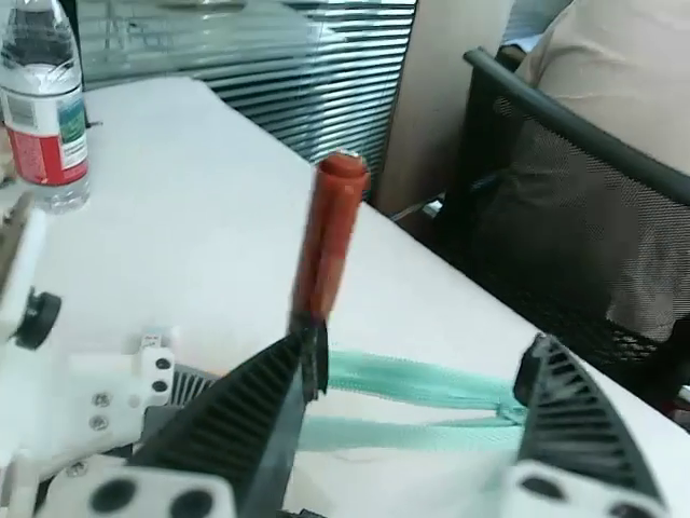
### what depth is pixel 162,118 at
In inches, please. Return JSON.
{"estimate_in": 26.9}

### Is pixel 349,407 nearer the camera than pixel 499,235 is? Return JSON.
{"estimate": true}

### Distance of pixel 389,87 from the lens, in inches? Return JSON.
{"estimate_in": 46.2}

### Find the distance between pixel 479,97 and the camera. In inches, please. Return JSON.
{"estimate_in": 24.6}

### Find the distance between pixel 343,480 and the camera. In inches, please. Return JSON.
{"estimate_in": 14.3}

